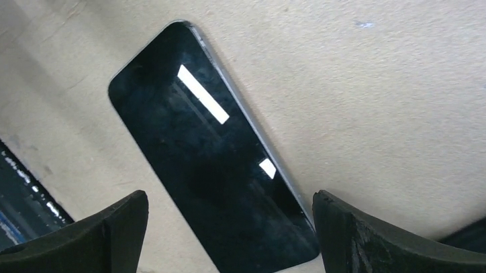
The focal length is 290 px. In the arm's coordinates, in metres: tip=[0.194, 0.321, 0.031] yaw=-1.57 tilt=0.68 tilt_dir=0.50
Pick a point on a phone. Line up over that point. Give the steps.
Phone: pixel (199, 137)
Spot straight below the gripper: (241, 184)
Gap right in the picture ≈ -0.025 m
Gap up in the picture ≈ 0.025 m
Picture right, in the arm's axes = (cos(yaw), sin(yaw)) = (cos(-1.57), sin(-1.57)) = (0.001, -1.000)
Picture up, in the arm's axes = (-sin(yaw), cos(yaw)) = (1.000, 0.001)
Move = gap right × picture right + gap up × picture up = -0.025 × (0.001, -1.000) + 0.025 × (1.000, 0.001) = (0.025, 0.025) m
Goal = tip + move = (0.194, 0.321) + (0.025, 0.025) = (0.219, 0.346) m
Length of the move = √(0.025² + 0.025²) = 0.035 m
Lined up before the move (within 0.02 m)? 0.035 ≥ 0.02, so no
